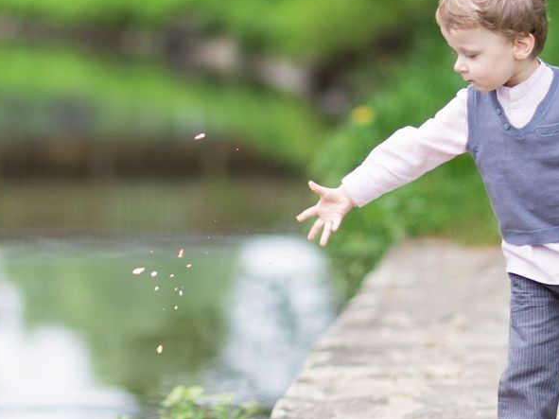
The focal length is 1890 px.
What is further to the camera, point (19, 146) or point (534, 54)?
point (19, 146)

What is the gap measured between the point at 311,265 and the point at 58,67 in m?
20.1

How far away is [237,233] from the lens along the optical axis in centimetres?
1479

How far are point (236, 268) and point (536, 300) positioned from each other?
7822 millimetres

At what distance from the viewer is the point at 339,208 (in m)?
5.15

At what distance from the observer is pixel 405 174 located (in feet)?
17.3

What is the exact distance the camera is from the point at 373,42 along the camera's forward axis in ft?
84.8

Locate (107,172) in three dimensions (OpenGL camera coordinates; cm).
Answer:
(-172, 37, -1892)

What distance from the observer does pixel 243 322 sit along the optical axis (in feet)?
36.3

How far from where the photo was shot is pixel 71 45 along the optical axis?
3908 centimetres

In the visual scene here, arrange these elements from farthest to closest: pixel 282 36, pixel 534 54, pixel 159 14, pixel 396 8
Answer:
pixel 159 14 > pixel 282 36 > pixel 396 8 > pixel 534 54

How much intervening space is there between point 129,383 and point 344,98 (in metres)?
15.2

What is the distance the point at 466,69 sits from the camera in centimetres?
513

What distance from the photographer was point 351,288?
11.3 m

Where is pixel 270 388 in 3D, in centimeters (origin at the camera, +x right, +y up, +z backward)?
(-5, -88, -932)

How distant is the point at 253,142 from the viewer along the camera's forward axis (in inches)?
821

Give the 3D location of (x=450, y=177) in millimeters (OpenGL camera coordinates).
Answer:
(1071, 203, -12016)

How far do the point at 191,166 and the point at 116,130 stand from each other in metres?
3.33

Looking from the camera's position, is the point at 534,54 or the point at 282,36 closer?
the point at 534,54

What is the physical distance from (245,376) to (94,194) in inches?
317

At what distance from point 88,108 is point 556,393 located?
20038 millimetres

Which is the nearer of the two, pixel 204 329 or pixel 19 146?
pixel 204 329

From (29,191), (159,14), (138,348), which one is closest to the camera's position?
(138,348)
